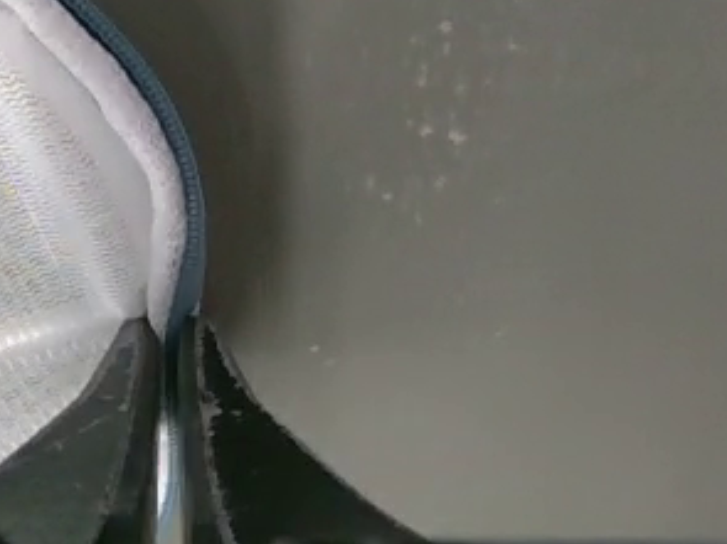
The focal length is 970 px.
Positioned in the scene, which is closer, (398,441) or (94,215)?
(94,215)

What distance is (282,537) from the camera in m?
0.073

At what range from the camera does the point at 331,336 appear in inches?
6.08

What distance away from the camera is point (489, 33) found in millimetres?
129

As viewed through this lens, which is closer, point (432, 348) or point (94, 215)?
point (94, 215)

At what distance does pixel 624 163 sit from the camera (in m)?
0.143

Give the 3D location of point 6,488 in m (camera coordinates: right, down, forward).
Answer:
(-0.031, 0.019, 0.080)

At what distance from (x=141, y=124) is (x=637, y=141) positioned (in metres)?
0.069

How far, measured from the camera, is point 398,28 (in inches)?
5.00

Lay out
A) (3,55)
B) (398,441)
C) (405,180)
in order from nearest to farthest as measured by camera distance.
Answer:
(3,55)
(405,180)
(398,441)

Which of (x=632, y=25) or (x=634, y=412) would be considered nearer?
(x=632, y=25)

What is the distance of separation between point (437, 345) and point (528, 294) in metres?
0.016

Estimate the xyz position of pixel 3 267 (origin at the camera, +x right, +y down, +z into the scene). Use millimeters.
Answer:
(-51, -1, 130)

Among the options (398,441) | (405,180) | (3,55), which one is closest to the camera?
(3,55)

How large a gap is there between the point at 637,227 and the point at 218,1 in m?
0.070

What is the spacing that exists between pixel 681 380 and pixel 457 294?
0.136 feet

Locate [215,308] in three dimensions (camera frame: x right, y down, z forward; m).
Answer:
(-0.023, 0.006, 0.149)

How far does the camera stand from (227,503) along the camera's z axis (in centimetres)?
8.0

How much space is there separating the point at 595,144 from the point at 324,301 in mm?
45

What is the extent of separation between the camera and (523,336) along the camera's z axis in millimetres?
158

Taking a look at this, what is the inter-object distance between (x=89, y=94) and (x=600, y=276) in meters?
0.081

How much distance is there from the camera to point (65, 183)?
0.126m

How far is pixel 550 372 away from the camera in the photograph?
16.3 centimetres
